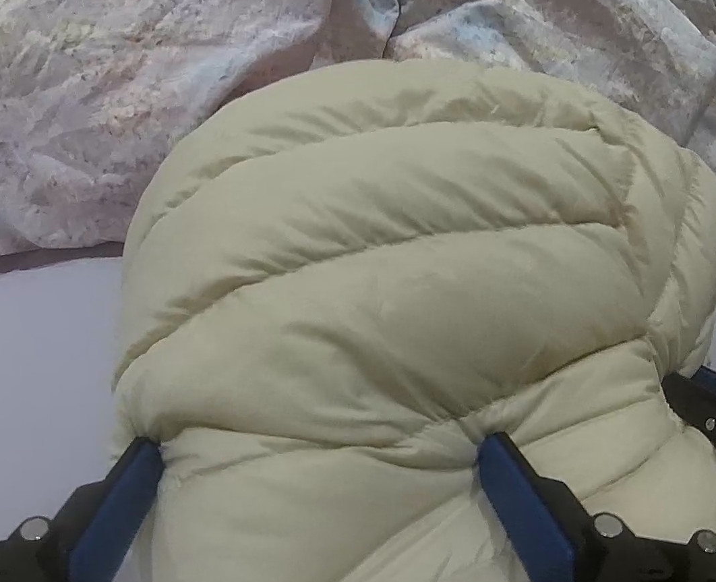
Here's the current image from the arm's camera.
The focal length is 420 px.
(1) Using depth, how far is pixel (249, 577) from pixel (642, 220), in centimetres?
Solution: Approximately 17.9cm
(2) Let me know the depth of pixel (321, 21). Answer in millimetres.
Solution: Approximately 254mm
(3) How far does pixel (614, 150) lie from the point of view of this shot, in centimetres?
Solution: Approximately 14.4cm
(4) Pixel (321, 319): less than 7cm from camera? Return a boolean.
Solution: False
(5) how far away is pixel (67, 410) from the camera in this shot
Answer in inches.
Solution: Approximately 6.9in
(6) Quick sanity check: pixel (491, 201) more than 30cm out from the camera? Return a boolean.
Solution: False
